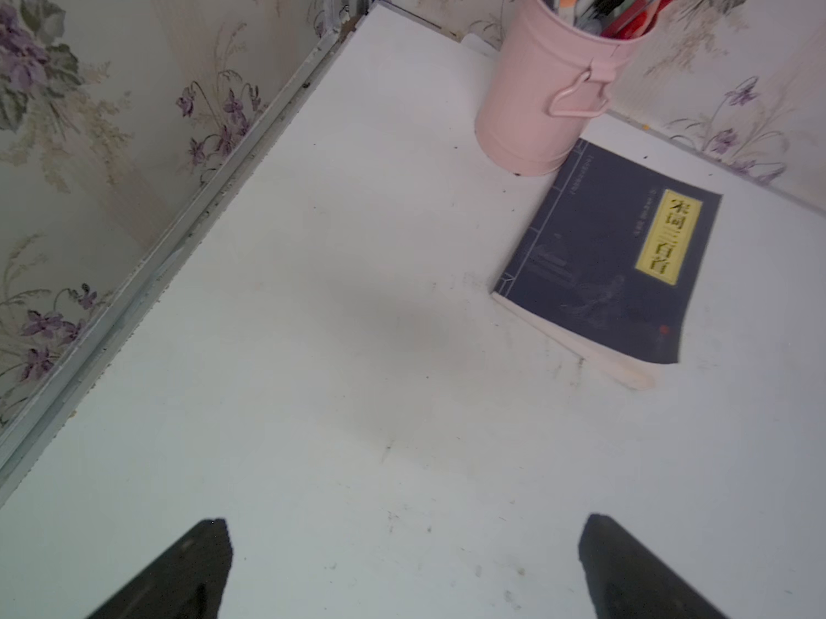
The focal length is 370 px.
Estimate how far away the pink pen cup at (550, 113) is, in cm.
27.5
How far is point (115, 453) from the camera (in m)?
0.236
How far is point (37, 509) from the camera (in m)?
0.223
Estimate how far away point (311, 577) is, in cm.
22.3
